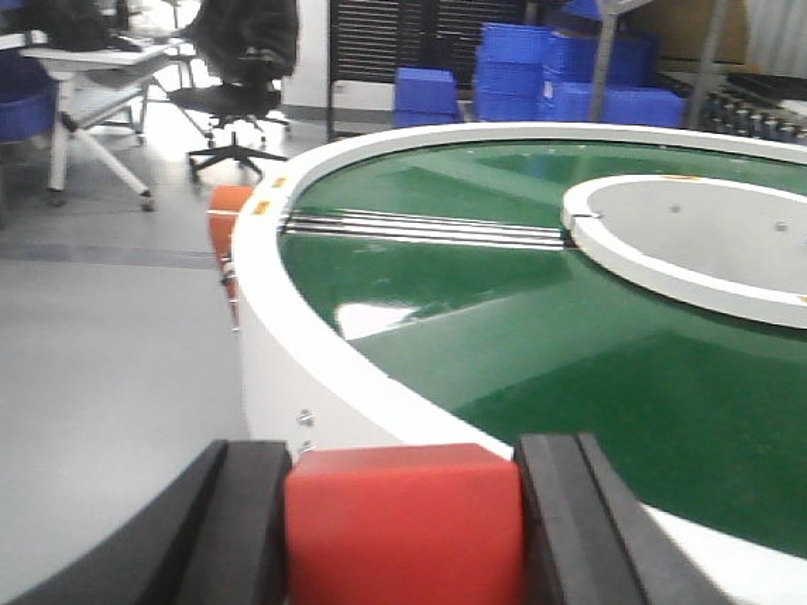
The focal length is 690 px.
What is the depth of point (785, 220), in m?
1.383
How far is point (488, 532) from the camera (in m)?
0.101
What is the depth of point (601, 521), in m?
0.094
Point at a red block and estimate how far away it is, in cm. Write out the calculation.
Position in the image: (405, 535)
Edge pixels: (290, 570), (522, 558)
Size in the image = √((522 − 290)² + (570 − 558)²) = 232 px
True size ≈ 3.4 cm
Distance from the camera = focal length × true size / size in the image = 690 × 3.4 / 232 = 10.1 cm
